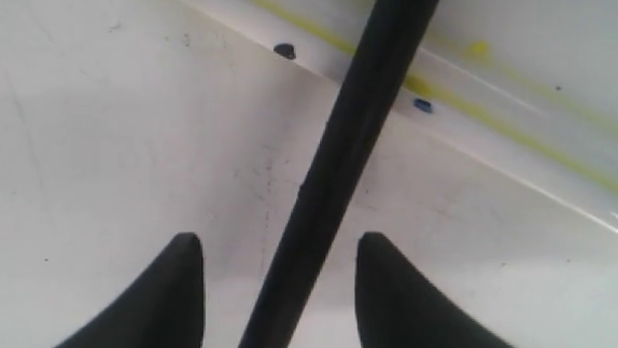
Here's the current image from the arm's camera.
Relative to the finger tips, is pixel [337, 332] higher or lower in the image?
lower
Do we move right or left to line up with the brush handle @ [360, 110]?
right
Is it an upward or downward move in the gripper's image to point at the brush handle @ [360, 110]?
up
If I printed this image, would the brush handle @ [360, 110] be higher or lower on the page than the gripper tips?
higher
